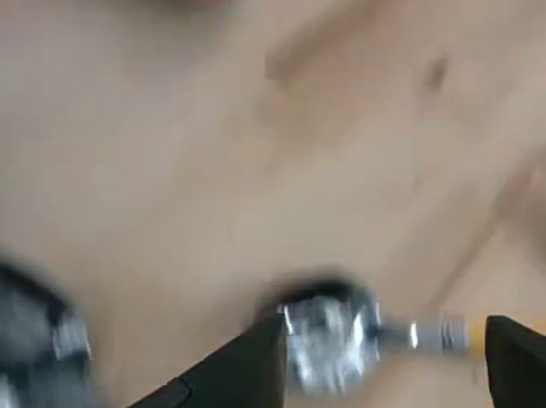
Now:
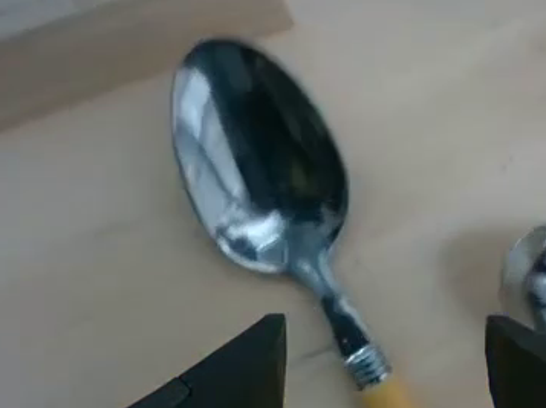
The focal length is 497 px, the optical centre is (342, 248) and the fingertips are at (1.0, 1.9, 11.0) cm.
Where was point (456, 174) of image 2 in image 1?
[189, 254]
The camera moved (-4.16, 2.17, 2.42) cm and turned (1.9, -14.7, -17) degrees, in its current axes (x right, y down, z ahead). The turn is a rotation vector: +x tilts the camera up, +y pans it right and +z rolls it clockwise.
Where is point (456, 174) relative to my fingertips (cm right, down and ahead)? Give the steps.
Same point in image 1: (189, 254)
Lens distortion: small
With the camera's turn undone = (189, 254) rotated by (-1.9, 14.7, 17) degrees = (322, 245)
Parallax in x = 322 - 456 = -134 px
Pixels from centre = 322 - 342 = -20 px
Depth = (focal length * move right - pixels from centre * move ahead) / parallax = (497 * (-4.16) - (-20) * 2.42) / (-134) = (-2067.52 - (-48.4)) / (-134) = -2019.12 / (-134) = 15.1 cm
Right of the camera = (x - centre x) * depth / focal length = (456 - 342) * 15.1 / 497 = 3.5 cm
Down from the camera = (y - centre y) * depth / focal length = (174 - 248) * 15.1 / 497 = -2.2 cm
From the fingertips = (right, down, depth) - fingertips = (3.5, -2.2, 15.1) - (1.0, 1.9, 11.0) = (2.5, -4.1, 4.1) cm
Would closing now pinch that exact spot? no
